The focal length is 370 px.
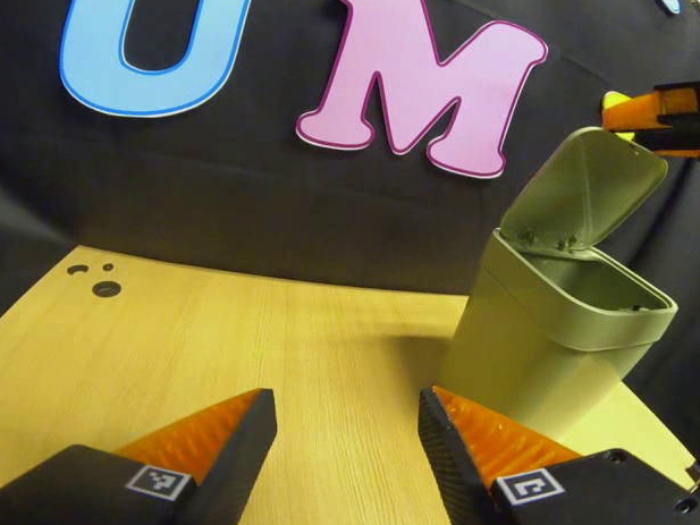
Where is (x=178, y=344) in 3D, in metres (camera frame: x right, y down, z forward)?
(-0.242, 0.136, 0.466)

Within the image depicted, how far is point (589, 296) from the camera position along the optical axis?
1.431ft

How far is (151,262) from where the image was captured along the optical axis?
2.083 ft

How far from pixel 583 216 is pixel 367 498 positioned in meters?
0.449

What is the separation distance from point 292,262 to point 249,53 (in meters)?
0.410

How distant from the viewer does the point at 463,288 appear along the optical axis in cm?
73.9

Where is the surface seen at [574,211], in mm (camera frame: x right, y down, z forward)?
(274, -65, 378)

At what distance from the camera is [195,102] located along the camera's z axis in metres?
0.438

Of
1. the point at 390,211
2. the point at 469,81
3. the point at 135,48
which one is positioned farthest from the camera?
the point at 390,211

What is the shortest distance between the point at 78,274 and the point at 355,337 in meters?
0.516

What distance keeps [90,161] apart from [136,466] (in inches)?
23.78

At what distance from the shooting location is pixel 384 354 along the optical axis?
0.551 metres

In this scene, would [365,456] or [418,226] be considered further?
[418,226]

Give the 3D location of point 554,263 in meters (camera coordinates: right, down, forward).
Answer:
(0.279, 0.007, 0.442)

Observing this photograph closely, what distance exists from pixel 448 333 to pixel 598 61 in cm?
65.1

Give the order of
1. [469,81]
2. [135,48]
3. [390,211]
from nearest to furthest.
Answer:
[135,48], [469,81], [390,211]

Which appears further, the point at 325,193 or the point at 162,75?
the point at 325,193

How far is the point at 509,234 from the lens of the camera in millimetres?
408

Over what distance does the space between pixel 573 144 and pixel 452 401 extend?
0.296 metres

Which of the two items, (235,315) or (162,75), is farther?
(235,315)

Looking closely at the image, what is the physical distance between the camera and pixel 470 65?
17.95 inches

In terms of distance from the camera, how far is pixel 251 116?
474 mm

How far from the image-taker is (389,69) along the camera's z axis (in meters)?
0.450
